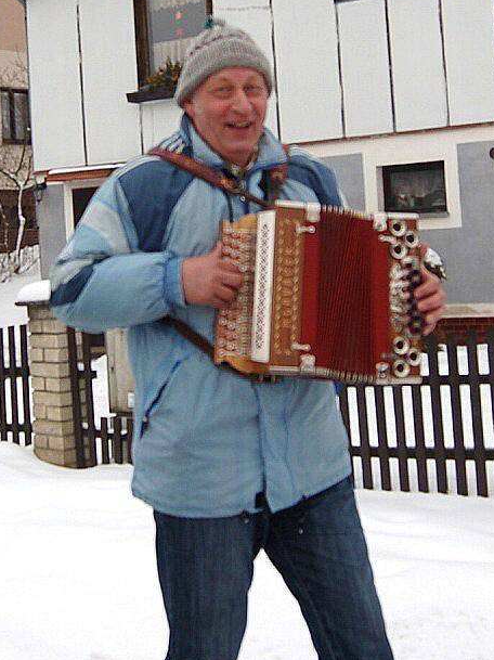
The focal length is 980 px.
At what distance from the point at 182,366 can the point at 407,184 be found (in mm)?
9930

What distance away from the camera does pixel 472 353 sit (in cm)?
561

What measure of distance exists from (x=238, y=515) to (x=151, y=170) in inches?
31.8

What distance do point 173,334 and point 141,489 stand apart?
14.7 inches

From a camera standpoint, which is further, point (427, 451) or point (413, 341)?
point (427, 451)

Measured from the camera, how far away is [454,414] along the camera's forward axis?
565 cm

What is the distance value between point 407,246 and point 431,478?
3865 mm

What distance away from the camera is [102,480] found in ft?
20.4

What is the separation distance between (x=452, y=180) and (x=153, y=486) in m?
9.55

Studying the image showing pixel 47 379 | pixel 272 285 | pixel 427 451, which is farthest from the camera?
pixel 47 379

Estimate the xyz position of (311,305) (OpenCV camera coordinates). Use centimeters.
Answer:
(14, -5, 214)

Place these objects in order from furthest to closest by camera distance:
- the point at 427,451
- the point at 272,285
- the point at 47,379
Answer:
the point at 47,379 → the point at 427,451 → the point at 272,285

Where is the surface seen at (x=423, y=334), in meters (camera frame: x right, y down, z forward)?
(0.41, 0.01, 2.28)

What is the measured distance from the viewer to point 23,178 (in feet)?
73.4

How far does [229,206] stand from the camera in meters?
2.24

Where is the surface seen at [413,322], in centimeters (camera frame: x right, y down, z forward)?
(38, -2, 223)

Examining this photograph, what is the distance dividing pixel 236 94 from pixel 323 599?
1198mm

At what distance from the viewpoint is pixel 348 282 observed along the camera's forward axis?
2.19m

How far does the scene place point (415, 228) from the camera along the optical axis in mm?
2269

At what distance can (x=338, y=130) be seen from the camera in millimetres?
11801

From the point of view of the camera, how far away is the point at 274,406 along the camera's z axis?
2.24 metres

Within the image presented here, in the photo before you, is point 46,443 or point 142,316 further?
point 46,443
